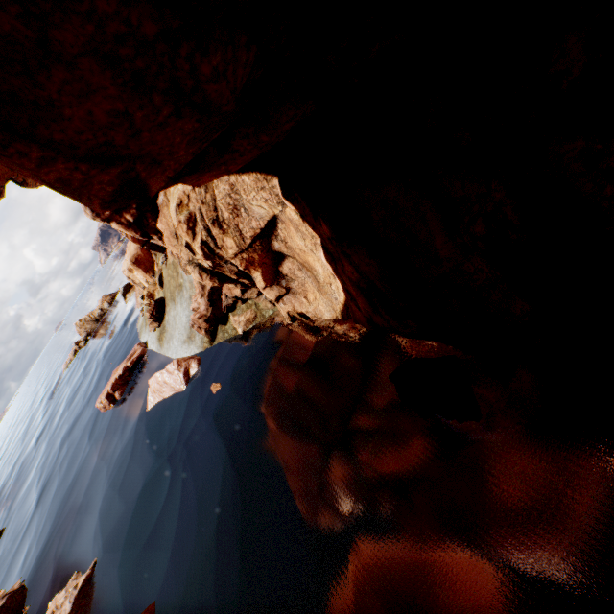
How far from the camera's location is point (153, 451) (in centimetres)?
1109

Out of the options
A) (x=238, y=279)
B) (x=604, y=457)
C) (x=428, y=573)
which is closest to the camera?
(x=604, y=457)

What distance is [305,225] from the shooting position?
6.04m

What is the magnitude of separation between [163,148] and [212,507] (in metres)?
7.66

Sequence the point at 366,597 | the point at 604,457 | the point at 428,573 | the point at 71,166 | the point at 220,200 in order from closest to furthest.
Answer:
1. the point at 71,166
2. the point at 604,457
3. the point at 428,573
4. the point at 366,597
5. the point at 220,200

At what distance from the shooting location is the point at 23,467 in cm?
3306

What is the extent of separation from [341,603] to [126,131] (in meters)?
6.25

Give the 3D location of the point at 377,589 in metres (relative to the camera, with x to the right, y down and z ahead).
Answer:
(0.93, 3.72, 4.04)

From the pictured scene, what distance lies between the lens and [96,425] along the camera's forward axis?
19.0 metres

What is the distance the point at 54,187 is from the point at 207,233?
13.1ft

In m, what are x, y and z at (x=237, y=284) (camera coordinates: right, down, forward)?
(-1.97, -0.64, 8.68)

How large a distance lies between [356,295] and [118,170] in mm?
4003

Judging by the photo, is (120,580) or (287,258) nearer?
(287,258)

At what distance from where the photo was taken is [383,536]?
4.30m

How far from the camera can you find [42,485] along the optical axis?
21906mm

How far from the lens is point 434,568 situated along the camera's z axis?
3.73 meters

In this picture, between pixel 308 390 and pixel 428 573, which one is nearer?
pixel 428 573

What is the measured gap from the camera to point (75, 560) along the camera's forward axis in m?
11.7

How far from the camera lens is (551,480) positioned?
3.37 meters

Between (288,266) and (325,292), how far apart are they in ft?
3.72

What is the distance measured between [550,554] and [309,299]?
575 cm

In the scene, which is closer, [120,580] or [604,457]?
[604,457]

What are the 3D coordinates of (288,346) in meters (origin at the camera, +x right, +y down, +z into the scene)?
(-0.49, 1.04, 8.05)
